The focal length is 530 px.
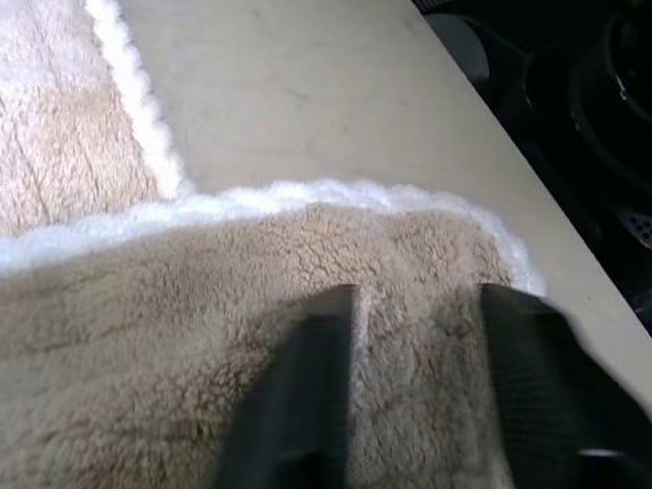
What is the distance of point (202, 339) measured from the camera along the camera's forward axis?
99mm

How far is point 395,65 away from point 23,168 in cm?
9.3

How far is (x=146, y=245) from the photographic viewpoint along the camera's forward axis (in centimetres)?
9.7

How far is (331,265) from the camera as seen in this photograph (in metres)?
0.12

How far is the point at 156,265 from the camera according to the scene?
0.334 feet

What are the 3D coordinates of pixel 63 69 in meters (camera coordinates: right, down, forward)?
(-0.059, -0.039, 0.122)

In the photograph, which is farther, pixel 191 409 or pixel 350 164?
pixel 350 164

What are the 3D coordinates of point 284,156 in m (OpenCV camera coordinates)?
(-0.009, -0.019, 0.118)

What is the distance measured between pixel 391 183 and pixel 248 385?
2.10 inches

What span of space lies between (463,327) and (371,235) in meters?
0.03

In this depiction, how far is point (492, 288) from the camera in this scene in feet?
0.38

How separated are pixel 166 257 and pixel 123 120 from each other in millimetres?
36

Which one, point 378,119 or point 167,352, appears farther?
point 378,119

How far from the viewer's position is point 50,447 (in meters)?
0.08

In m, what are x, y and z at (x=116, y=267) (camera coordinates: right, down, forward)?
(-0.037, 0.004, 0.097)

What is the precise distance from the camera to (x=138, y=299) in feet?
0.34

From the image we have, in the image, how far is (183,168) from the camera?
0.11 m

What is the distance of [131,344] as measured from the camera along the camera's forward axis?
0.317 ft

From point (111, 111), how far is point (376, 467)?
91mm
